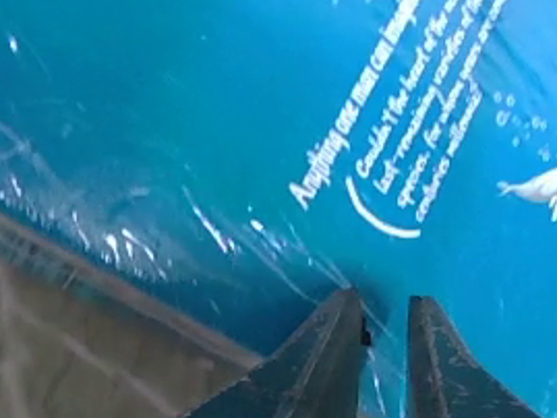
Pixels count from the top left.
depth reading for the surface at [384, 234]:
15.7 cm.
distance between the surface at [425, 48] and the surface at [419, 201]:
3.1 cm.
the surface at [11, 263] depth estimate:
15.0 cm.
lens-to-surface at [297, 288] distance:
14.8 cm.
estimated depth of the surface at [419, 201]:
16.1 cm.
